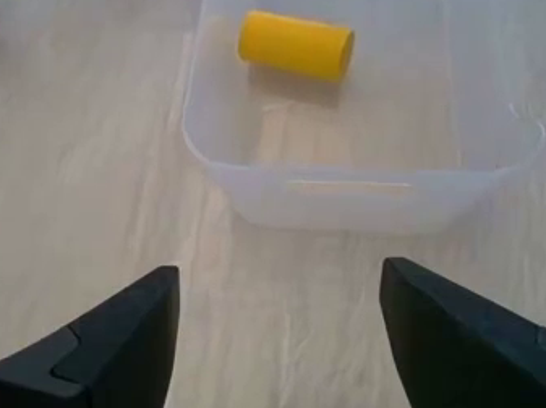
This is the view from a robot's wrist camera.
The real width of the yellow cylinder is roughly 2.9 centimetres.
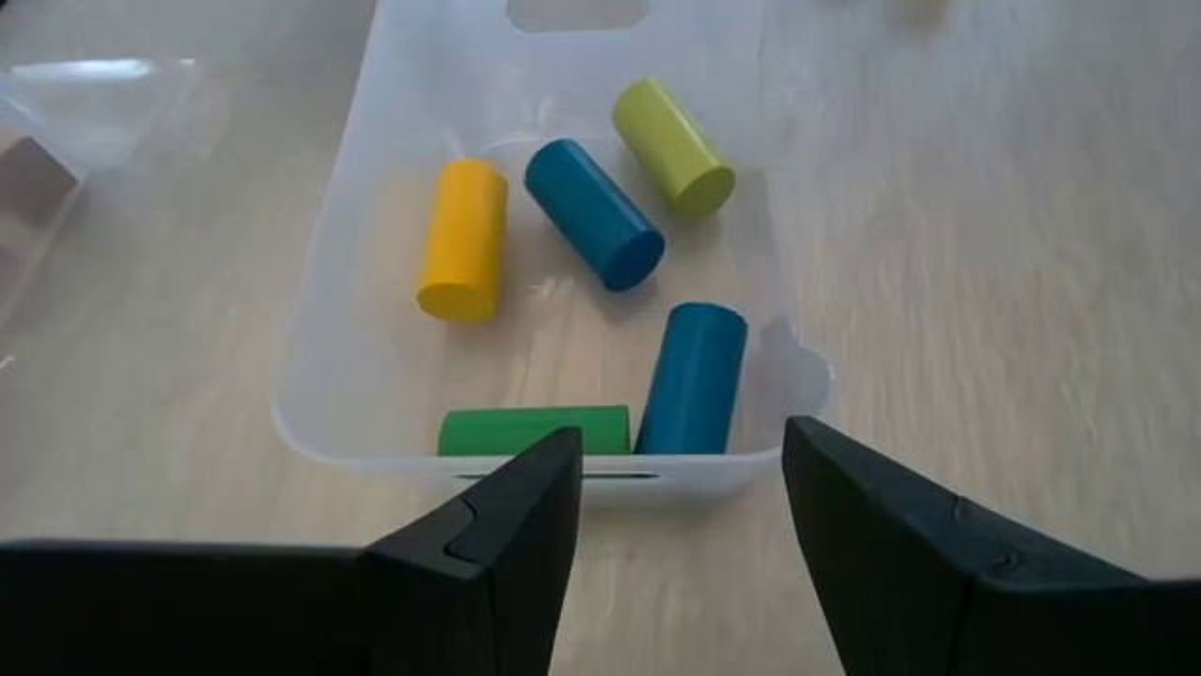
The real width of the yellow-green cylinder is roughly 2.6 centimetres.
